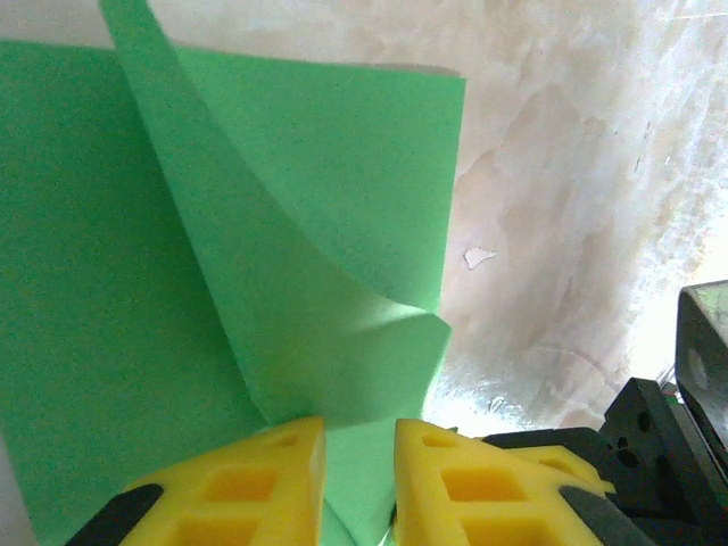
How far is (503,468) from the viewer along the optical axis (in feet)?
0.23

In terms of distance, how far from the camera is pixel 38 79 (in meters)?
0.06

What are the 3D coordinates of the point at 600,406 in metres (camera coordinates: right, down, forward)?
(0.153, 0.081, 0.279)

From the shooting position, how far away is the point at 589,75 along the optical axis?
5.69 inches

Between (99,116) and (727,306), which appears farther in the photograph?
(727,306)

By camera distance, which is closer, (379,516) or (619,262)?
(379,516)

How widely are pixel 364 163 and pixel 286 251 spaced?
28mm

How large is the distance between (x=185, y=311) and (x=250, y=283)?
0.043 feet

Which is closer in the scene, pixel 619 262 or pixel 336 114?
pixel 336 114

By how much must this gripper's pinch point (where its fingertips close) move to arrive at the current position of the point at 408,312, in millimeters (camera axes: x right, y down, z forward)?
(12, -26, 13)

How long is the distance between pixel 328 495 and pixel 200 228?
0.08 metres

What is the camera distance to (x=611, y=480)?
0.13m

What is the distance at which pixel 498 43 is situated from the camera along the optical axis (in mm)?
111

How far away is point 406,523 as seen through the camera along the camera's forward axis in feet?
0.25

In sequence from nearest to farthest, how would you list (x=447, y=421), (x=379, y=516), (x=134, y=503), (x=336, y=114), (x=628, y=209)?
(x=134, y=503)
(x=336, y=114)
(x=379, y=516)
(x=447, y=421)
(x=628, y=209)

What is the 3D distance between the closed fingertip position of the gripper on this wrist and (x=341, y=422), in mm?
9

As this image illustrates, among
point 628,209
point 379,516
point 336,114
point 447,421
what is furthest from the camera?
point 628,209

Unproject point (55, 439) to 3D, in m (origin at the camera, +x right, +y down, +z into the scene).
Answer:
(-0.048, 0.026, 0.071)

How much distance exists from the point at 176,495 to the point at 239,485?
13 millimetres

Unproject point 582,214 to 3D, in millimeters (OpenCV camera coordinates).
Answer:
(88, -24, 174)

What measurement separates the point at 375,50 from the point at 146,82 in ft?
0.15

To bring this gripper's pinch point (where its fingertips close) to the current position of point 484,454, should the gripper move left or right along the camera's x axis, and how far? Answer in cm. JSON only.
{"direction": "right", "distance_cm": 2.0}

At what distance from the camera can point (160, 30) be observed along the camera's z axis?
0.206 ft

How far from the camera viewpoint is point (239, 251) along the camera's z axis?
0.07 metres

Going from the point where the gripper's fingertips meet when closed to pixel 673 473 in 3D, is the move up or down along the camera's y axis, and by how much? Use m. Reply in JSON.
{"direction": "down", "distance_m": 0.023}

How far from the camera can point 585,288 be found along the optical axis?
200 millimetres

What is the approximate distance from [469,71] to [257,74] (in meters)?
0.06
